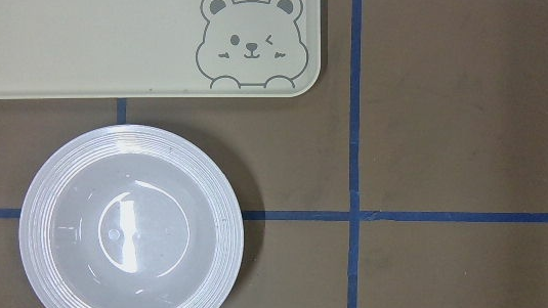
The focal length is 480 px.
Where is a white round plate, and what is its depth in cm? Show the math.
Pixel: (132, 222)
Opposite edges: (19, 236), (242, 236)
Size in the image = 242 - 19 = 223 px
True size ~ 22.2 cm
Depth = focal length * true size / size in the image = 480 * 22.2 / 223 = 47.8 cm
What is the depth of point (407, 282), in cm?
50.7
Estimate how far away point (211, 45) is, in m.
0.496
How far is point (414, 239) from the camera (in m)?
0.505
